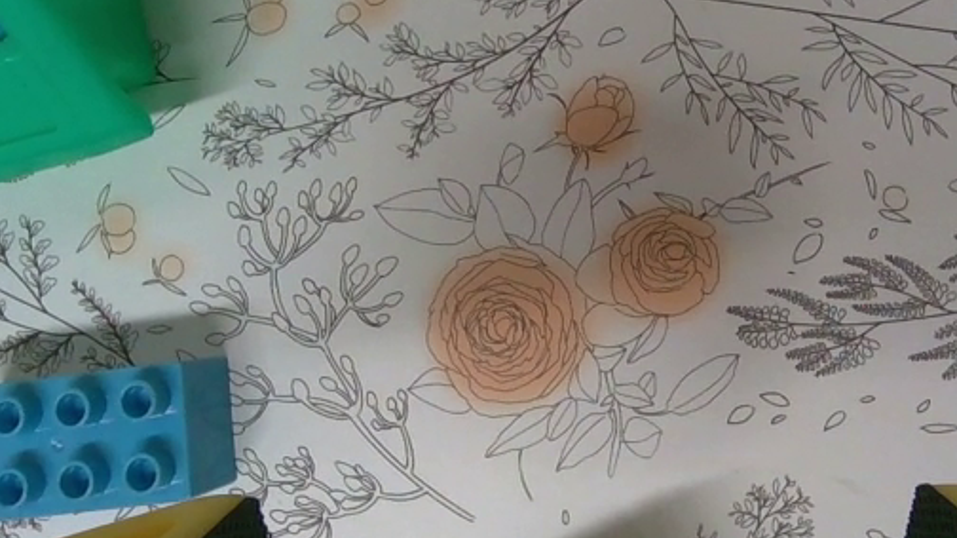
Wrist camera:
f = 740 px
Query: The blue lego seen at 88,432 should sit in the middle of the final image. Adding canvas is not allowed, only trimming: which side, right or left?
Result: right
Query: Suppose a hand presses on the camera-view right side of the blue lego seen at 88,432 and shoves it sideways; will the blue lego seen at 88,432 go away from the gripper or toward the gripper?
Result: away from the gripper
